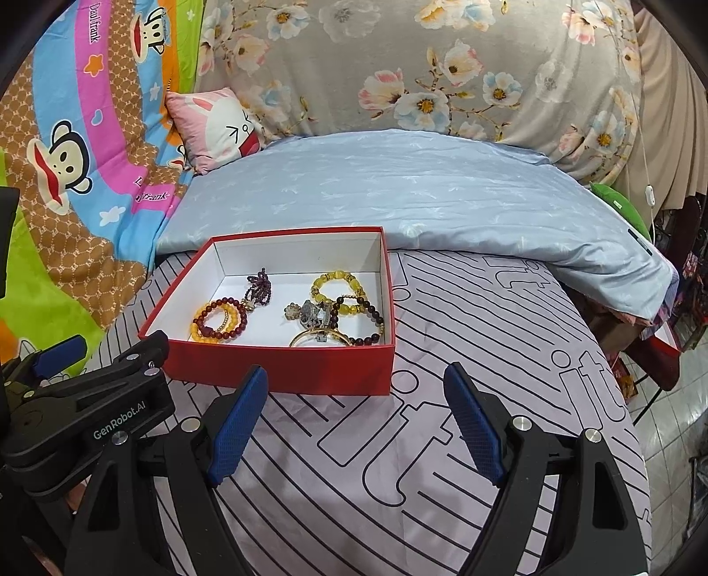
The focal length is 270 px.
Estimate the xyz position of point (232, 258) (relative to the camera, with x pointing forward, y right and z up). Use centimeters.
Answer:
(34.5, -16.7, 5.4)

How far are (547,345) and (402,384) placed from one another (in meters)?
0.17

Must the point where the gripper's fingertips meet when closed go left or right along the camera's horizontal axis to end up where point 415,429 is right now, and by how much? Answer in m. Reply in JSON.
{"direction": "right", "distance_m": 0.046}

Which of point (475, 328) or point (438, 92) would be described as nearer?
point (475, 328)

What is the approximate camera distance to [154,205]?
1.485 feet

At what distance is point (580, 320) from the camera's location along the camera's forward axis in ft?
0.89

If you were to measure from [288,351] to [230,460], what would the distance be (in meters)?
0.11

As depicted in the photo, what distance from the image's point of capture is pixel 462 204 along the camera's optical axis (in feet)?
1.49

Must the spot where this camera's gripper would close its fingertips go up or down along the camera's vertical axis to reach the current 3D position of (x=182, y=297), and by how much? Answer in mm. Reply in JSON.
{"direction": "up", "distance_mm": 38}

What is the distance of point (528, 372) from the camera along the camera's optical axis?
221mm

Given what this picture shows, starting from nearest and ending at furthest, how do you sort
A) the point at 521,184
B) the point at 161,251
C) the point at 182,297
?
1. the point at 182,297
2. the point at 161,251
3. the point at 521,184

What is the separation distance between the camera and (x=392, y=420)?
0.20 meters

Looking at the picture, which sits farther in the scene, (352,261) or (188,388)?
(352,261)

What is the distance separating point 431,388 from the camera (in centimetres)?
22.3

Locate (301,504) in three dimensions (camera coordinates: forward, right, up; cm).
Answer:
(15.3, -3.9, -14.8)

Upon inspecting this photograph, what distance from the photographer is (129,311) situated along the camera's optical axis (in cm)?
30.8

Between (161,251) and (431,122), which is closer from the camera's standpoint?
(161,251)

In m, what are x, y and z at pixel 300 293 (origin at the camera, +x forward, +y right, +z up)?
(0.326, -0.067, 0.005)

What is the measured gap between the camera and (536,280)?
33.5cm

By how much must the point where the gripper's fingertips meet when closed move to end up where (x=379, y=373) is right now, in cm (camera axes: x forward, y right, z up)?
(6.9, 1.6, -1.9)

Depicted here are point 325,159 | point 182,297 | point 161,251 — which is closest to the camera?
point 182,297

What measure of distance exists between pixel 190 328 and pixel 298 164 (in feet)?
1.88

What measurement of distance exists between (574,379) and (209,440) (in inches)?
11.92

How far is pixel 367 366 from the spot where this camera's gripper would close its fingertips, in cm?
6.5

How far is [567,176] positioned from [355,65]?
0.90m

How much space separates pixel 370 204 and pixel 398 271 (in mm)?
153

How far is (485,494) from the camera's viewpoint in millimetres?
146
